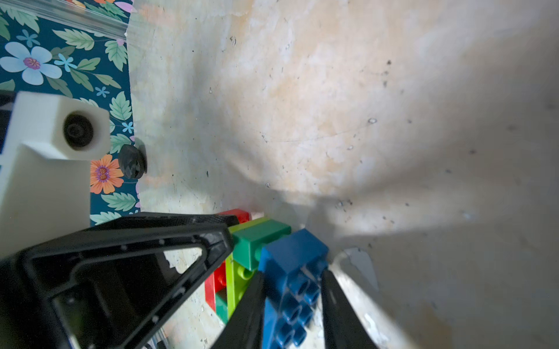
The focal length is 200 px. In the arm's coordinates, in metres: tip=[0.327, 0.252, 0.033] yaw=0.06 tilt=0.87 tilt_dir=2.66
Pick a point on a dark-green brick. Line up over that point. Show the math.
Dark-green brick: at (260, 239)
Spot straight below the gripper: (289, 281)
Error right in the picture ~ -0.023 m
Error up in the picture ~ 0.013 m
Picture right, in the arm's axes = (cos(yaw), sin(yaw)) = (cos(0.06), sin(0.06)) = (0.998, 0.060)
Picture up, in the arm's axes = (-sin(yaw), cos(yaw)) = (-0.060, 0.998)
Move = error right * picture right + error up * picture up = -0.023 * (0.998, 0.060) + 0.013 * (-0.060, 0.998) = (-0.024, 0.012) m
New position = tip + move = (0.327, 0.252) + (-0.024, 0.012) = (0.303, 0.264) m
Distance to move = sqrt((-0.024)**2 + 0.012**2) = 0.027 m
Lined up before the move (within 0.02 m)? 0.027 >= 0.02, so no
